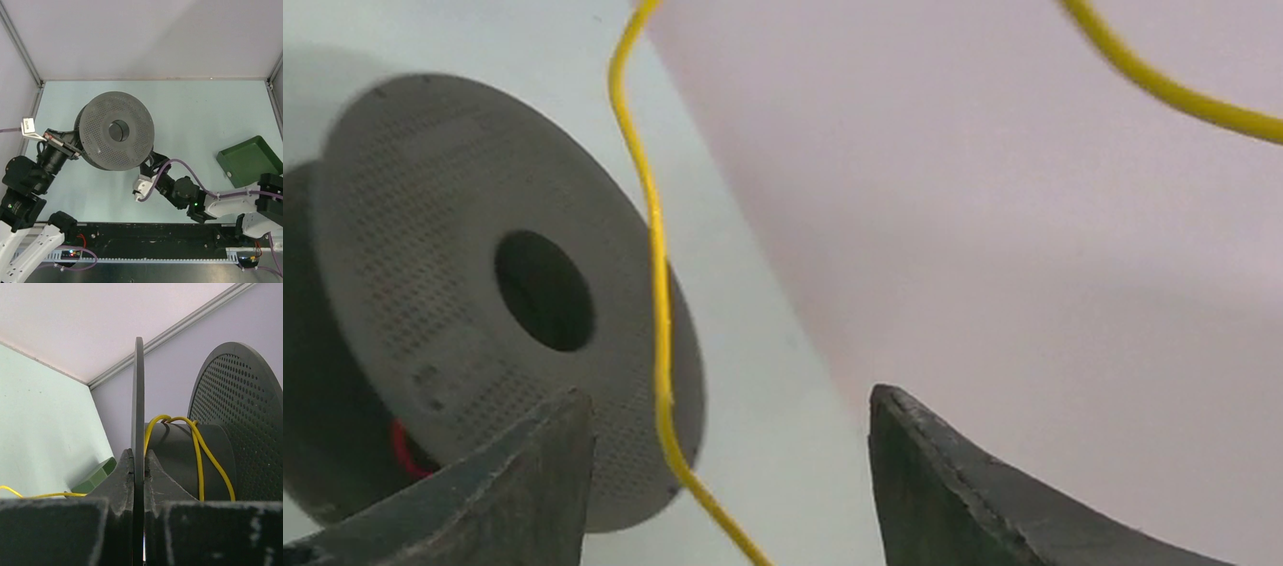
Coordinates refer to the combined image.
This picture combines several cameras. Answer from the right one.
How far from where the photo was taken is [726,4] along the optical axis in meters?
0.71

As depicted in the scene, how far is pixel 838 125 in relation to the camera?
695mm

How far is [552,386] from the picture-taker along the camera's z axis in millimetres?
302

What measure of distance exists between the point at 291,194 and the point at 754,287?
1.290 ft

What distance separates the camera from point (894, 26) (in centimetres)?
67.1

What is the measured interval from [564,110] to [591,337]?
24.9cm

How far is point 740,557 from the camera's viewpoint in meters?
0.47

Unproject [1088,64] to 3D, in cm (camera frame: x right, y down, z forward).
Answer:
(22.6, -16.2, 63.1)

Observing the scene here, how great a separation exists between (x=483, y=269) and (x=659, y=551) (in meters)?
0.19

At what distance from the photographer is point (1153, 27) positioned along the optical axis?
2.016 feet

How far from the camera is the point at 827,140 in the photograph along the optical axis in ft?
2.29

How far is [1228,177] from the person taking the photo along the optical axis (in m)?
0.61

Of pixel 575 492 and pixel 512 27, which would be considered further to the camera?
pixel 512 27

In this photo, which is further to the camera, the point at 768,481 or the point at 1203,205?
the point at 1203,205

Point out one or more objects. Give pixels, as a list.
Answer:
- yellow cable [656, 284]

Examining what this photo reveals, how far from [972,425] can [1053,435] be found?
0.206ft

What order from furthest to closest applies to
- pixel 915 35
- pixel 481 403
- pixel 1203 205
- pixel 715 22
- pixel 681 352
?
1. pixel 715 22
2. pixel 915 35
3. pixel 1203 205
4. pixel 681 352
5. pixel 481 403

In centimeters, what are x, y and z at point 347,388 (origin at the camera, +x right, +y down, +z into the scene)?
(-16.1, 3.9, 29.3)
